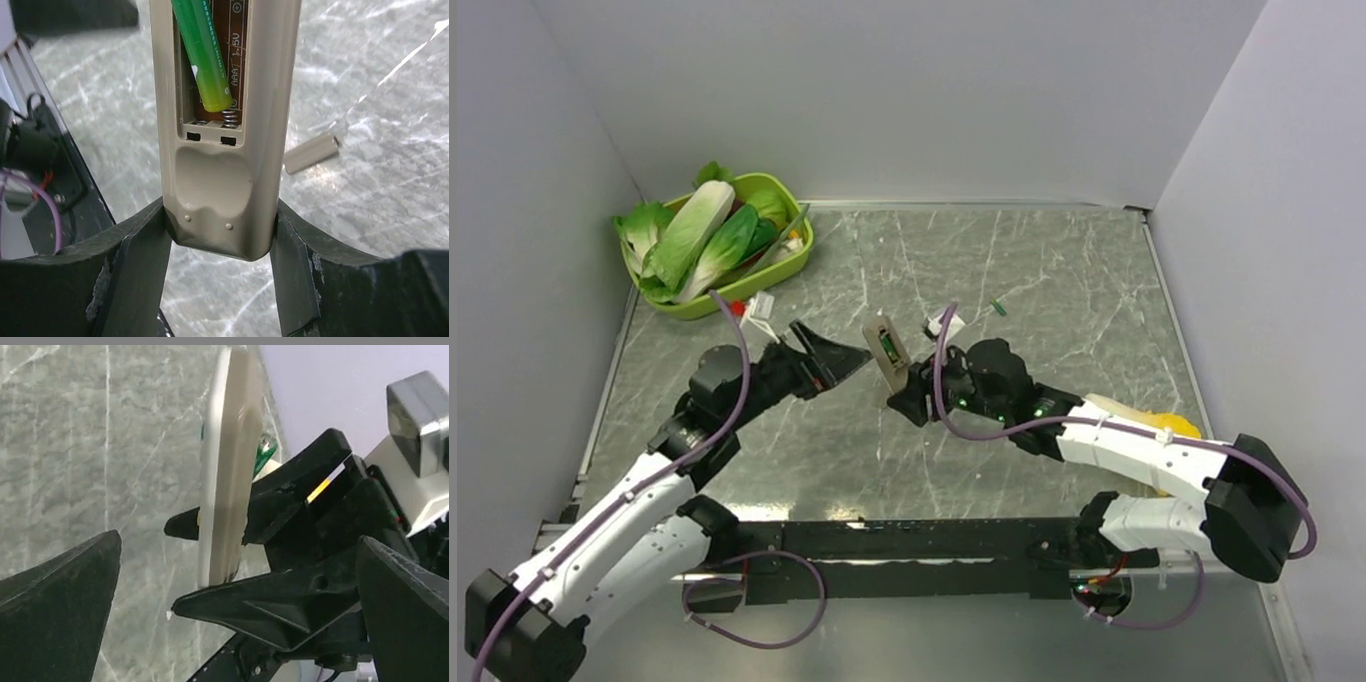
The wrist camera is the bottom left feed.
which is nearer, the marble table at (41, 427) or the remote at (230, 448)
remote
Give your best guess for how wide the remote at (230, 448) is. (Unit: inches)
0.8
